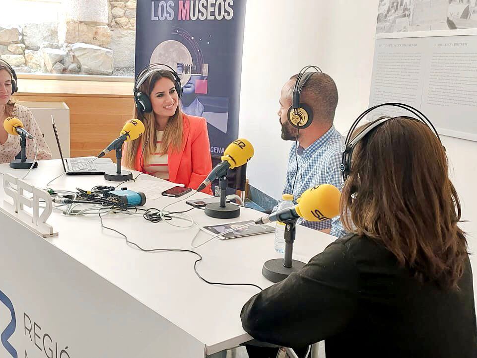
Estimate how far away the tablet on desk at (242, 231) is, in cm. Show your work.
Opposite edges: (202, 227), (274, 231)
True span across the line of sight ≈ 23.0 cm
Span in pixels = √((274 − 202)² + (231 − 227)²) = 72 px
Focal length ≈ 550 px
Depth = focal length × true span / span in pixels = 550 × 23.0 / 72 = 175.7 cm
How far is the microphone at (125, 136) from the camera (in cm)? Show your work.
Opposite edges: (134, 118), (100, 157)
True span across the line of sight ≈ 21.9 cm
Span in pixels = √((134 − 100)² + (157 − 118)²) = 52 px
Depth = focal length × true span / span in pixels = 550 × 21.9 / 52 = 231.6 cm
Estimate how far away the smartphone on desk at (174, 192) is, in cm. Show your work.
Opposite edges: (163, 195), (189, 188)
True span across the line of sight ≈ 11.1 cm
Span in pixels = √((189 − 163)² + (195 − 188)²) = 27 px
Depth = focal length × true span / span in pixels = 550 × 11.1 / 27 = 226.1 cm
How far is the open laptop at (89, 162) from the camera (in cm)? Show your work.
Opposite edges: (51, 123), (114, 169)
True span across the line of sight ≈ 38.2 cm
Span in pixels = √((114 − 51)² + (169 − 123)²) = 78 px
Depth = focal length × true span / span in pixels = 550 × 38.2 / 78 = 269.4 cm
